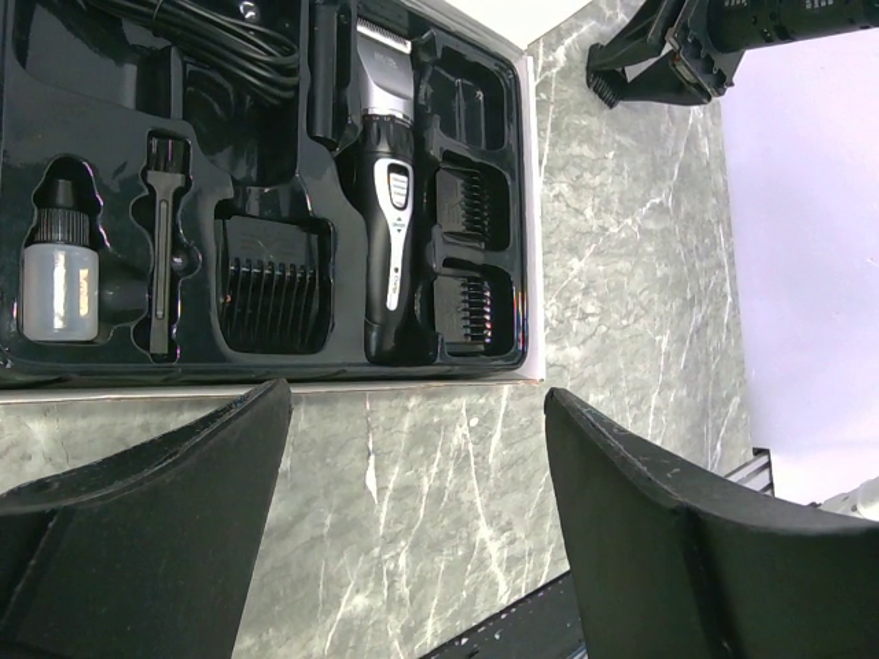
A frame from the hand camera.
**If the camera had to dodge the small bottle at (59, 280), which way should it dodge, left or right?**
Right.

**Would the small bottle at (59, 280) have to move rightward in the picture to reach its centre?**
Yes.

**For which would a laser rangefinder at the camera measure a longer light flight time: the small bottle at (59, 280) or the black-and-silver hair clipper?**
The black-and-silver hair clipper.

